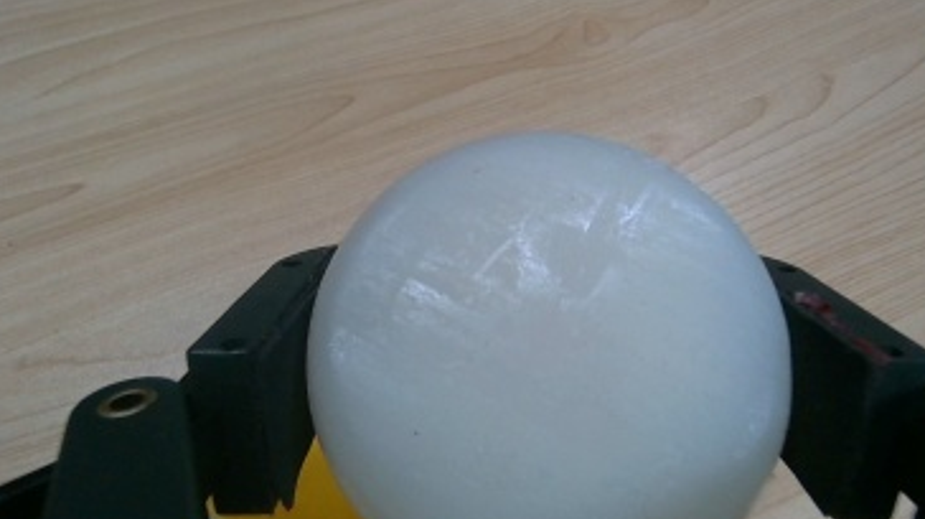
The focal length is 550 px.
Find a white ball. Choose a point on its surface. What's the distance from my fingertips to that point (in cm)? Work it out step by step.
Where the fingertips would meet: pixel (522, 288), depth ≈ 11.4 cm
White ball: pixel (547, 362), depth ≈ 6.8 cm
Forward = object depth - fingertip depth = 6.8 - 11.4 = -4.6 cm
Right of the fingertips ≈ -0.1 cm
Down from the fingertips ≈ 0.6 cm
Straight-line distance = sqrt(forward^2 + right^2 + down^2) = sqrt((-4.6)^2 + (-0.1)^2 + 0.6^2) = 4.6 cm
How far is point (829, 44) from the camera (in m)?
0.237
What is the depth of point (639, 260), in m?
0.072
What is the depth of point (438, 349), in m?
0.068
